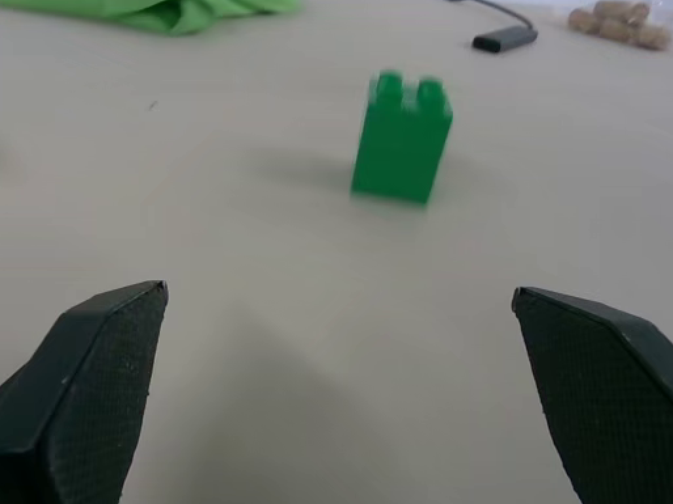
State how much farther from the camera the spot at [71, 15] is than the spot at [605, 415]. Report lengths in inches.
Looks like 11.4 inches.

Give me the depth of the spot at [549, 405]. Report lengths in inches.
Its depth is about 3.5 inches.

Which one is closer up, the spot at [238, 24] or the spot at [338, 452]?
The spot at [338, 452], it seems.

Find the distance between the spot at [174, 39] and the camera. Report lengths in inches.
The camera is 13.4 inches from the spot at [174, 39].

